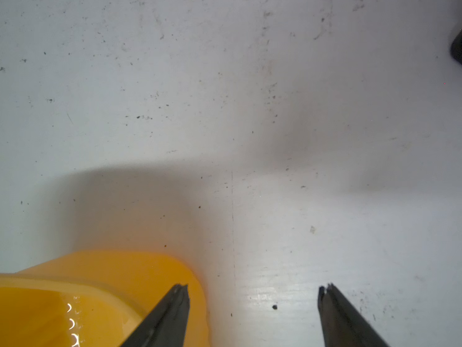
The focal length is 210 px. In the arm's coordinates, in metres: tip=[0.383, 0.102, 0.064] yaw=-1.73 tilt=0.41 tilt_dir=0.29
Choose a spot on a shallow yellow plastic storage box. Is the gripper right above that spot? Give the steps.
Shallow yellow plastic storage box: pixel (56, 314)
Going straight down, the gripper lands at: (265, 243)
Gap right in the picture ~ -0.185 m
Gap up in the picture ~ -0.071 m
Picture right, in the arm's axes = (cos(yaw), sin(yaw)) = (cos(-1.73), sin(-1.73)) = (-0.159, -0.987)
Picture up, in the arm's axes = (-sin(yaw), cos(yaw)) = (0.987, -0.159)
Move = gap right * picture right + gap up * picture up = -0.185 * (-0.159, -0.987) + (-0.071) * (0.987, -0.159) = (-0.041, 0.194) m
New position = tip + move = (0.383, 0.102) + (-0.041, 0.194) = (0.342, 0.296) m
Length of the move = sqrt((-0.041)**2 + 0.194**2) = 0.198 m
Lined up (within 0.02 m)? 0.198 >= 0.02, so no
